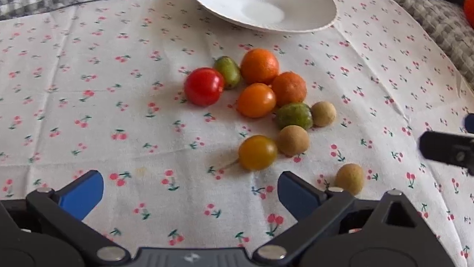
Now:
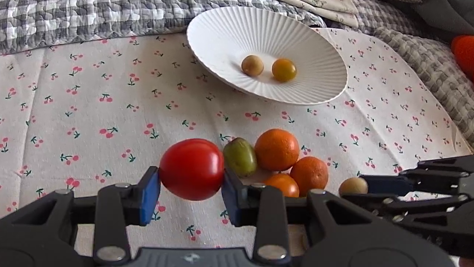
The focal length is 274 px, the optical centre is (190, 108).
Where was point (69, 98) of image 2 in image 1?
[93, 38]
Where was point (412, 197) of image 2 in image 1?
[404, 127]
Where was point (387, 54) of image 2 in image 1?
[392, 8]
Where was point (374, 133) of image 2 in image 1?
[366, 69]
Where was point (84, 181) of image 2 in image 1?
[98, 91]
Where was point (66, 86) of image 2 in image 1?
[92, 30]
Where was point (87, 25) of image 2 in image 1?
out of view
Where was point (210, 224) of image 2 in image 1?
[194, 121]
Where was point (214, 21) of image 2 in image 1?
out of view
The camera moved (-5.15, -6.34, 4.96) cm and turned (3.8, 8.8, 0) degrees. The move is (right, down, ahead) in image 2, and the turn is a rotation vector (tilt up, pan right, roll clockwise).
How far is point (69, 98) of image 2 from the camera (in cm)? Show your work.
Match in image 1: (93, 38)
Lens distortion: too large to triangulate
Depth ≈ 28.6 cm
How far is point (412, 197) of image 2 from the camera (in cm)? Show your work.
Match in image 1: (404, 127)
Lens distortion: too large to triangulate
Depth ≈ 22.6 cm
